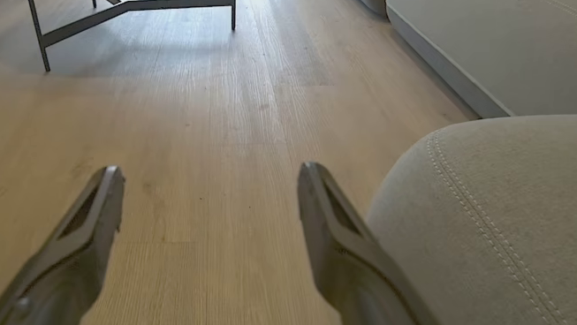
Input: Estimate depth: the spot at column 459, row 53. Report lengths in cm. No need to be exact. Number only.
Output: 108
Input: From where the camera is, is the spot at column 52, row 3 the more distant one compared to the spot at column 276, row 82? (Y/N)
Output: Y.
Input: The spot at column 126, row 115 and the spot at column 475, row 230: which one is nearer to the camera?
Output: spot at column 475, row 230
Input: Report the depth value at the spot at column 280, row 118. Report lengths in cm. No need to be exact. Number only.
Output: 108
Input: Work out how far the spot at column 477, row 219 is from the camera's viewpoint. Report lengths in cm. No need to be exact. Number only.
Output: 37
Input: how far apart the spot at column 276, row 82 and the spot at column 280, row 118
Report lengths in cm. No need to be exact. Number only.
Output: 18
